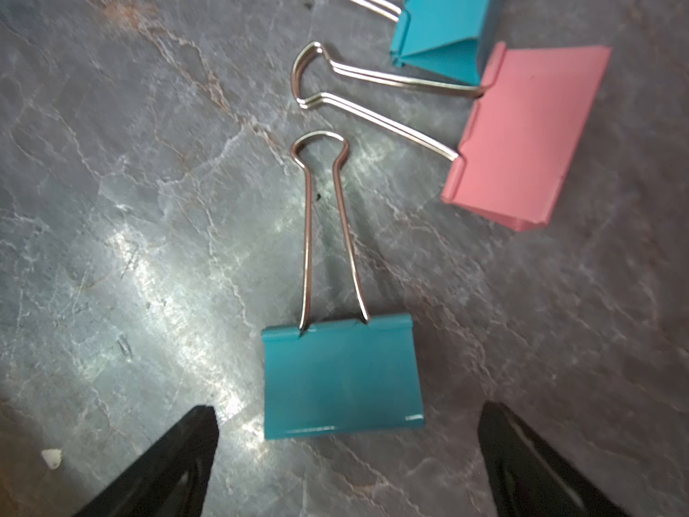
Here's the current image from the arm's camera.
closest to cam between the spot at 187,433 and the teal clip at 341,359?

spot at 187,433

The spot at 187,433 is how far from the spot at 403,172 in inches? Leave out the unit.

4.1

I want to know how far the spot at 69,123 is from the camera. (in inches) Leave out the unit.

5.0

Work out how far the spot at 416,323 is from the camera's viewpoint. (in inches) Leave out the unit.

4.8

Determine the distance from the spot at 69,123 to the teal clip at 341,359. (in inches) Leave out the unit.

5.7

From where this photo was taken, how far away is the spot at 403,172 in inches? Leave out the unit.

4.7

